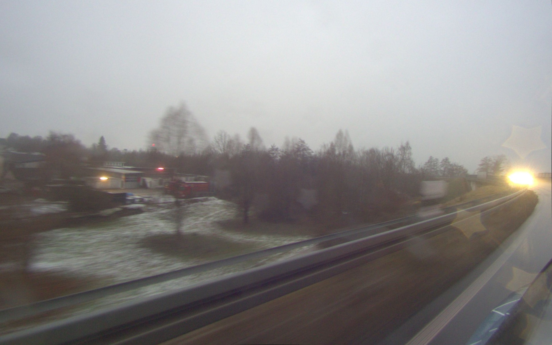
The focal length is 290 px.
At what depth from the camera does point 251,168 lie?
43.6 metres

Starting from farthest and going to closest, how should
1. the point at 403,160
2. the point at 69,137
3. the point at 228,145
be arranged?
the point at 69,137, the point at 403,160, the point at 228,145

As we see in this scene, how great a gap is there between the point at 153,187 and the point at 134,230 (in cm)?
964

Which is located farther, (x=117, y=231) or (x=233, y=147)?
(x=233, y=147)

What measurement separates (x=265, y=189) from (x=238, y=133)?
472 inches

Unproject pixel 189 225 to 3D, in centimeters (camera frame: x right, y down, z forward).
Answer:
(-1249, 825, 4319)

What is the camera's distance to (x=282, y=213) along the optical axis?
171ft

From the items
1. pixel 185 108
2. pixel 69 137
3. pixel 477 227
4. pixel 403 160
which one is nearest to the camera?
pixel 477 227

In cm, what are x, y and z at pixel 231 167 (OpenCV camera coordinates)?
(-669, -24, 4690)

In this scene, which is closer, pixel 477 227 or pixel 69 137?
pixel 477 227

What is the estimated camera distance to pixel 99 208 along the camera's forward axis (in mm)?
41667

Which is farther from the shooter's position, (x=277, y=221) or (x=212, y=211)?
(x=212, y=211)

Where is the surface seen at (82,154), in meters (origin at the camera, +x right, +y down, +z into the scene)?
(-27.36, -2.01, 41.16)

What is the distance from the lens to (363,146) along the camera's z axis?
57024mm

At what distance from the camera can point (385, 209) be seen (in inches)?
916

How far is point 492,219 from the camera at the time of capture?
367 inches

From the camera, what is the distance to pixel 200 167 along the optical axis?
3230 centimetres

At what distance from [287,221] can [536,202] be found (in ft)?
122

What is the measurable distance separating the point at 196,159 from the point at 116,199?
2474cm

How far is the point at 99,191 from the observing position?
133 ft

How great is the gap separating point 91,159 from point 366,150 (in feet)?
160

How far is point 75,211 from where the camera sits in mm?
38404

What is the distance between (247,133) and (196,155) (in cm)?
1627
